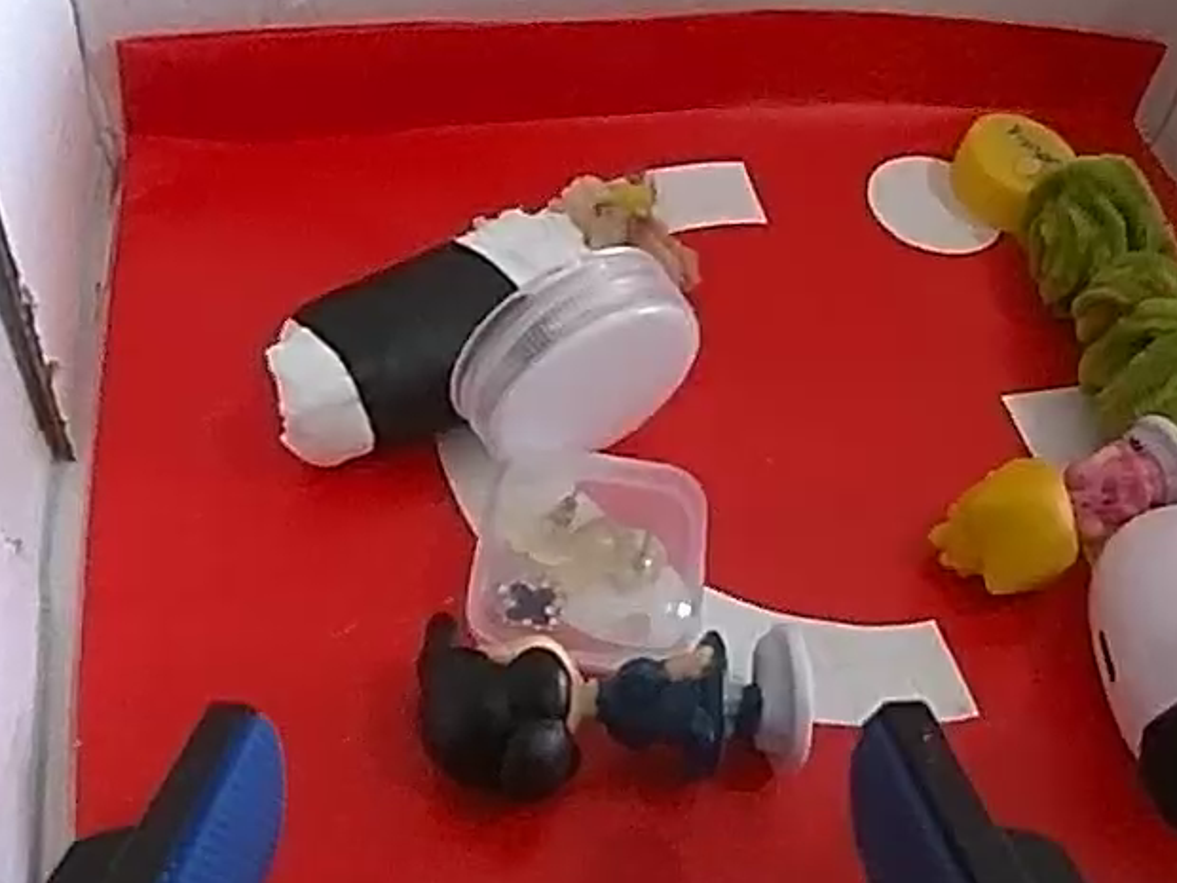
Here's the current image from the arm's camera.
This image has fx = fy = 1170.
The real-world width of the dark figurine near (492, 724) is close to 2.1 centimetres.
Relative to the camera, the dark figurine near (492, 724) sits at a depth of 14.8 centimetres.
